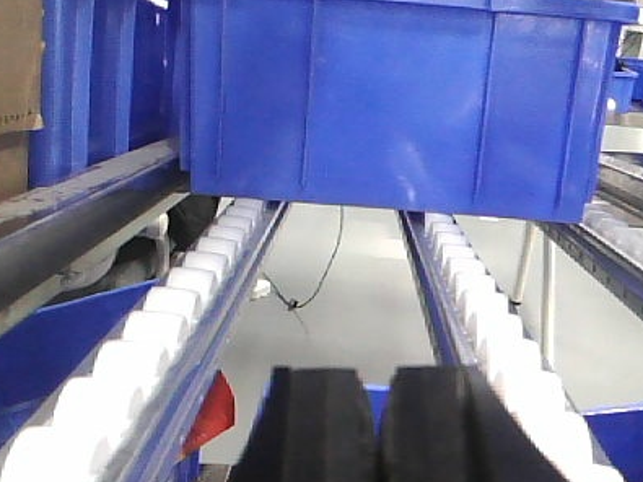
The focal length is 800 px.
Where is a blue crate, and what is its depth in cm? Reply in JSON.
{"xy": [384, 83], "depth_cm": 61.6}
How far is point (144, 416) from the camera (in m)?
0.293
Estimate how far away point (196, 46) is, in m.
0.608
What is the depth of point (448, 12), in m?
0.603
